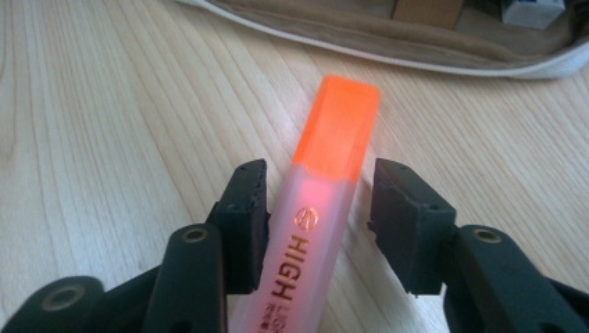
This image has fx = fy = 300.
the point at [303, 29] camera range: 12.8 cm.
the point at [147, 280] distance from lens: 6.3 cm.
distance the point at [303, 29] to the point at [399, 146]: 6.4 cm.
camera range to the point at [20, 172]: 11.7 cm.
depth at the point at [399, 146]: 12.1 cm.
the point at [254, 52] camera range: 13.7 cm.
